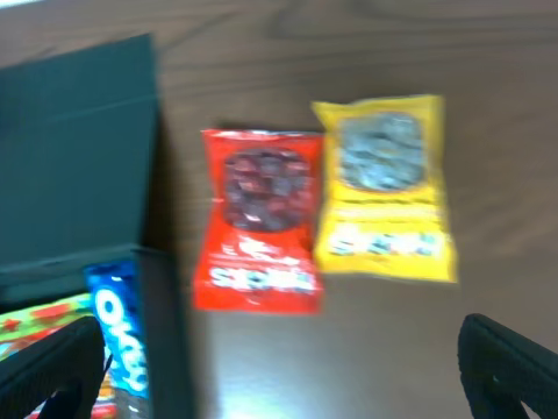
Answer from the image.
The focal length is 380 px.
Q1. After rotating the picture half a turn, is the yellow snack pack located at (384, 238) on the right or left of the red snack pack located at (257, 277)?
A1. left

Q2. If the blue Oreo pack located at (109, 277) were knocked straight sideways toward the closer of the photo's left and right edges, which edge would it head for, right or left?
A2. left

Q3. Would denying that the red snack pack located at (257, 277) is to the right of the blue Oreo pack located at (109, 277) be a mistake?
A3. yes

